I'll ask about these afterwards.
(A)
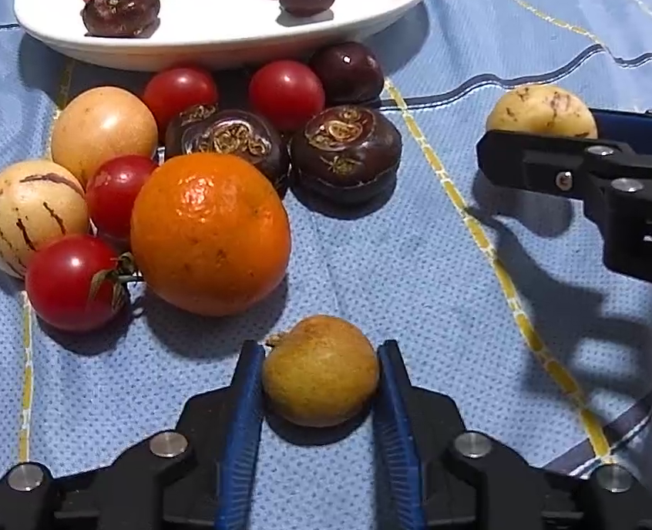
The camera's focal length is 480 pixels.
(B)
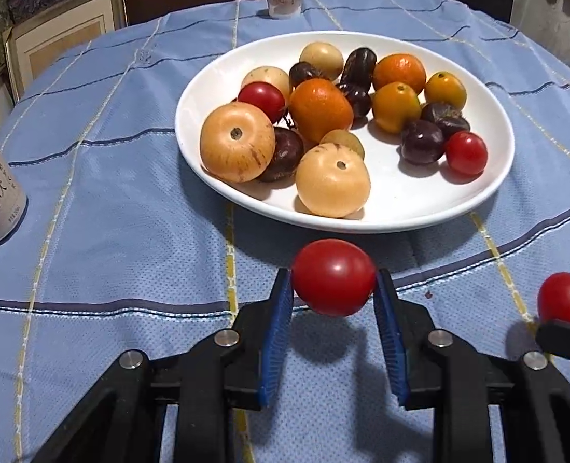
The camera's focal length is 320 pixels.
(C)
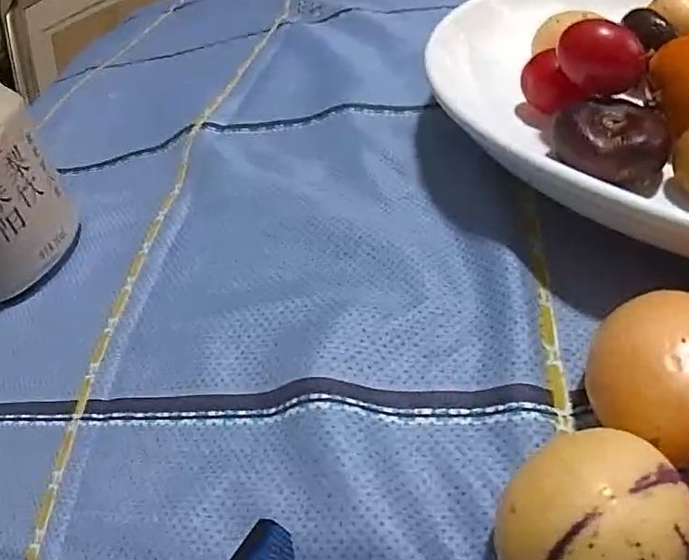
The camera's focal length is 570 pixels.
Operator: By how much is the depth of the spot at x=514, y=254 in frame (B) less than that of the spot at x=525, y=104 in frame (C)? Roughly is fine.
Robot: 6 centimetres
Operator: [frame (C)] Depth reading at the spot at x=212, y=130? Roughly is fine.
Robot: Approx. 29 centimetres
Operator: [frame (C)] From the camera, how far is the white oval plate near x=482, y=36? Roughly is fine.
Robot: Approx. 25 centimetres
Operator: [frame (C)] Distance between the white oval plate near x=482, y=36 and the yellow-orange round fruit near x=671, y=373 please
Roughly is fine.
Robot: Approx. 20 centimetres
